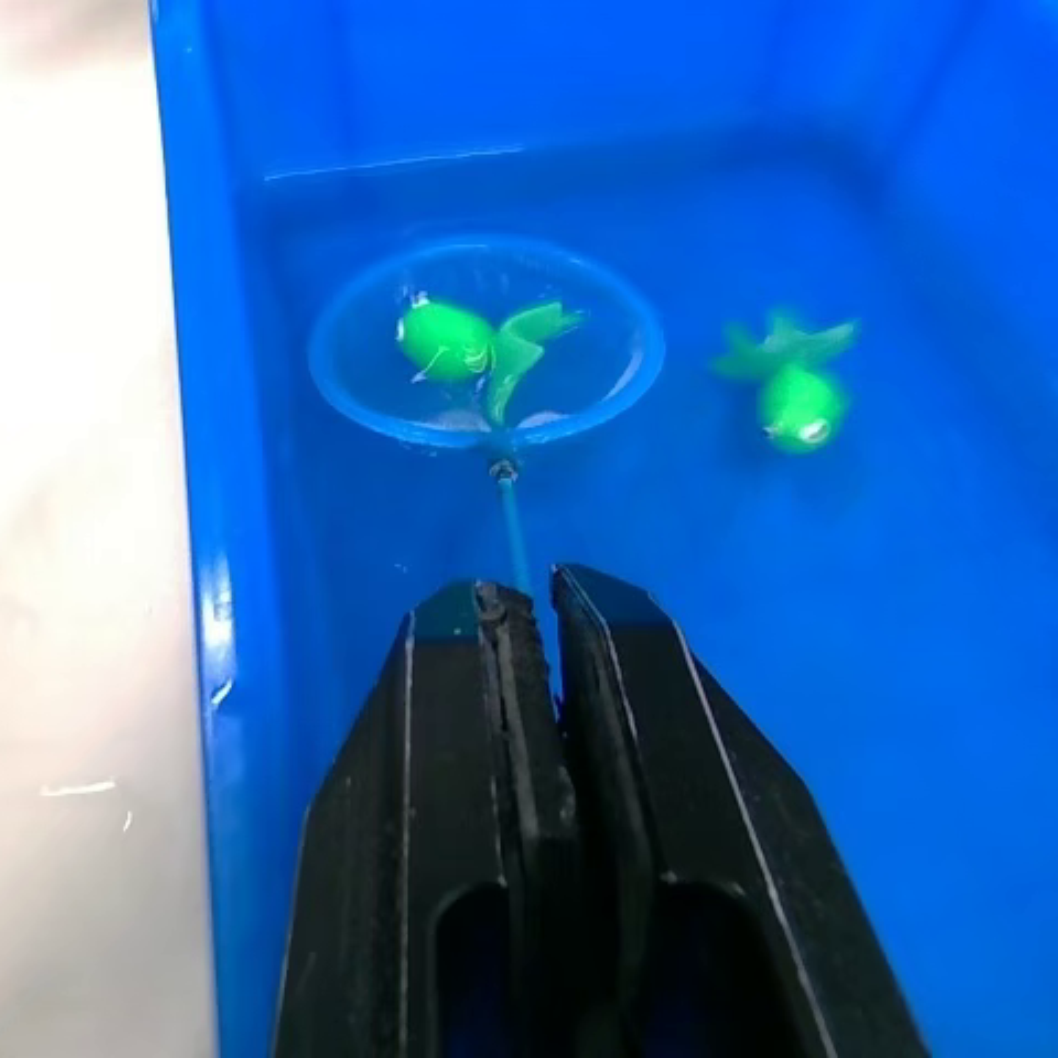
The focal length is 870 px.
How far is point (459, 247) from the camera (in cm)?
19.8
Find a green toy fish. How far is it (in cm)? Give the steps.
Pixel: (805, 402)
Endpoints: (726, 376), (840, 389)
Size in pixels = sqrt((840 - 726)^2 + (389 - 376)^2) = 115 px
True size ≈ 2.5 cm
Depth = focal length * true size / size in pixels = 870 * 2.5 / 115 = 18.9 cm
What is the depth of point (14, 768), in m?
0.167
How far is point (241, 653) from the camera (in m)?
0.099
